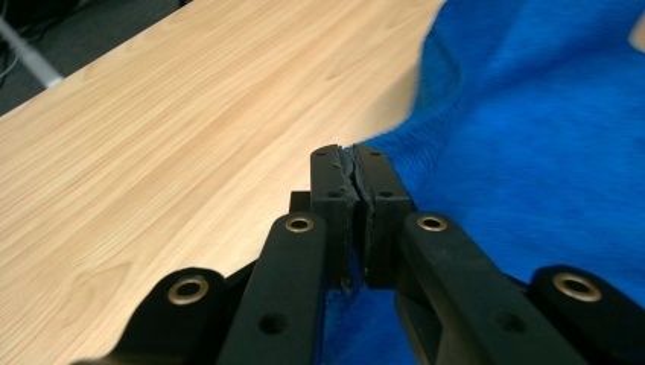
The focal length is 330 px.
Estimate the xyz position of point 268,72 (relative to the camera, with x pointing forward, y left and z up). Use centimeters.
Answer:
(25.2, 4.1, 8.5)

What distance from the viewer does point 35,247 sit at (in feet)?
0.608

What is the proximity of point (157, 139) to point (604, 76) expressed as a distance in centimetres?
30.4

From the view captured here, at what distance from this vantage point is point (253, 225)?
0.595 feet

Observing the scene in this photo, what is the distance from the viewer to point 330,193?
0.089 metres

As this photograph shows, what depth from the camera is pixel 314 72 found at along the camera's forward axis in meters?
0.248

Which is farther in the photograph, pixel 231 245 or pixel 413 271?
pixel 231 245

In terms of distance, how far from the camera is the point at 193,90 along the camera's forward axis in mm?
248

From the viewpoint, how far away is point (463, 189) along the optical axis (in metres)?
0.183

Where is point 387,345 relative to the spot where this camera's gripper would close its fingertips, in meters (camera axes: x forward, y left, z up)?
(0.029, -0.018, -0.068)

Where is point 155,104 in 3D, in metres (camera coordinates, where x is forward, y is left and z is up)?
(0.243, 0.124, 0.058)

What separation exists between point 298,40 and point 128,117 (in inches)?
5.67

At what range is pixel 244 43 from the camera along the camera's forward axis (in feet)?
0.906

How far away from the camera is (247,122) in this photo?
225 mm

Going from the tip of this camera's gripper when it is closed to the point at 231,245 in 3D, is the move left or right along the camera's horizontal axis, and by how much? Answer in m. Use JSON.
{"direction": "left", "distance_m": 0.058}

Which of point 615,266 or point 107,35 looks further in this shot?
point 107,35

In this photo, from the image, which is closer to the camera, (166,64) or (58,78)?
(166,64)

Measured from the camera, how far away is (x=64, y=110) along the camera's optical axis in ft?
0.815

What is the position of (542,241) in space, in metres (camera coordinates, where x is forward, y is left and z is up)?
(0.162, -0.109, -0.029)

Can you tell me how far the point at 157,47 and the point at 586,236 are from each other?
13.04 inches

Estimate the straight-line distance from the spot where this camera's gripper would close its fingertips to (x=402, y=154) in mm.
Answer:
84

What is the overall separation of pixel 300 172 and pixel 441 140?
0.087 meters

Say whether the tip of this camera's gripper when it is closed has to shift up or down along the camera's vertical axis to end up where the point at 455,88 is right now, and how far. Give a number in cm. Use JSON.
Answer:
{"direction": "up", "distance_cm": 6.2}

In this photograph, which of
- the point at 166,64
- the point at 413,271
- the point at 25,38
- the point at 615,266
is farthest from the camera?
the point at 25,38

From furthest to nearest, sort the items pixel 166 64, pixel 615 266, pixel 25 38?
1. pixel 25 38
2. pixel 166 64
3. pixel 615 266

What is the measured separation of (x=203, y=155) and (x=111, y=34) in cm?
174.1

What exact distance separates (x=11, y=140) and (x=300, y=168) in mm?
213
